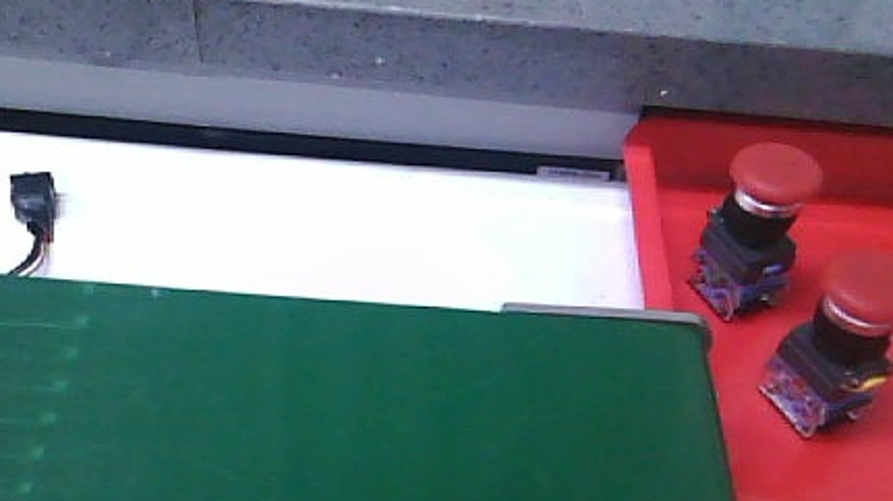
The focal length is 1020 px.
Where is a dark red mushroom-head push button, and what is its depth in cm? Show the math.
Position in the image: (746, 253)
Edges: (725, 316), (782, 145)
Apparent size = √((782 - 725)² + (316 - 145)²) = 180 px
Real size ≈ 8.0 cm
Distance = focal length × real size / apparent size = 1020 × 8.0 / 180 = 45.3 cm
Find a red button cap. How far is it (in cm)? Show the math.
Position in the image: (775, 172)
Edges: (732, 174), (821, 174)
Apparent size = 821 - 732 = 89 px
Real size ≈ 3.6 cm
Distance = focal length × real size / apparent size = 1020 × 3.6 / 89 = 41.3 cm
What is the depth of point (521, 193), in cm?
54.2
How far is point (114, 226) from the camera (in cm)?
51.6
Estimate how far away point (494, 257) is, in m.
0.509
